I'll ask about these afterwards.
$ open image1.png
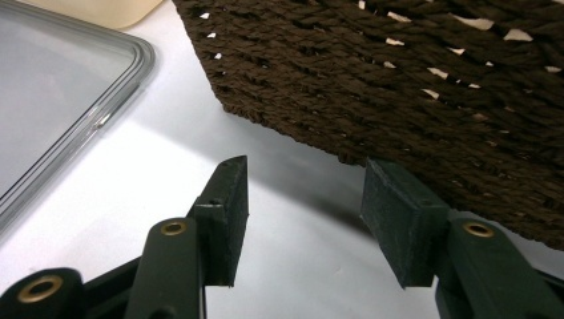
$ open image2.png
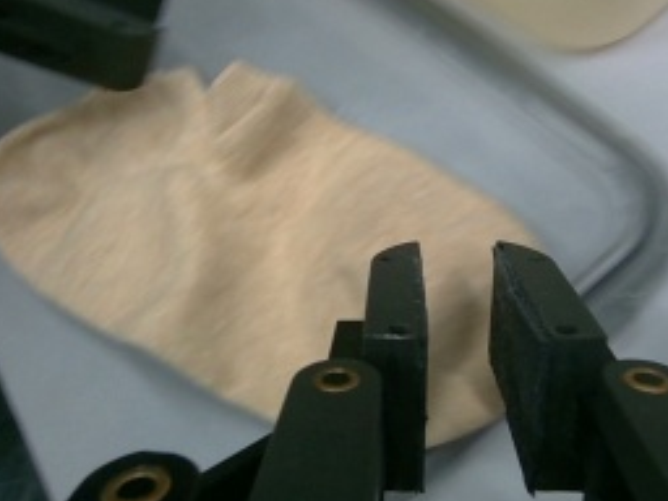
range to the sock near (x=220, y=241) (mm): 145
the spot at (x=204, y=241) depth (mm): 144
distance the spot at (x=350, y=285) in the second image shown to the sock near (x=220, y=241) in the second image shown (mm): 36
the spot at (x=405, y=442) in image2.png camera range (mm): 73
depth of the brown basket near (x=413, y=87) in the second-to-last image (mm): 99
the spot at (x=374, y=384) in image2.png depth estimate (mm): 66
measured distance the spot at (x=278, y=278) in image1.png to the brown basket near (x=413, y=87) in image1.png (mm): 94
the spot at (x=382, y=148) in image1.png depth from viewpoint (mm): 128
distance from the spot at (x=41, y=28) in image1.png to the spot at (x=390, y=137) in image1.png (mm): 285
